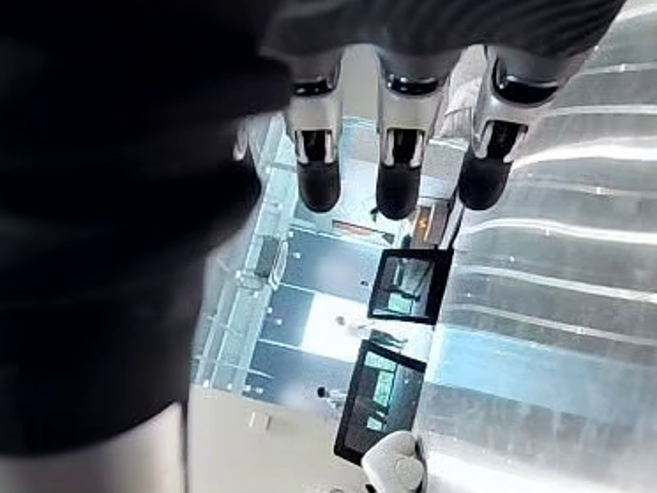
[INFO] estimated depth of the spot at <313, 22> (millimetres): 79
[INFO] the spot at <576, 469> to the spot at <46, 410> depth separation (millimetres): 119
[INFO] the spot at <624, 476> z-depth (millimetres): 148
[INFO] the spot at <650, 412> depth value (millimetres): 147
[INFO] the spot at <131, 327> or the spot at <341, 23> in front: spot at <131, 327>
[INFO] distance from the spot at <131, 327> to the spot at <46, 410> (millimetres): 12
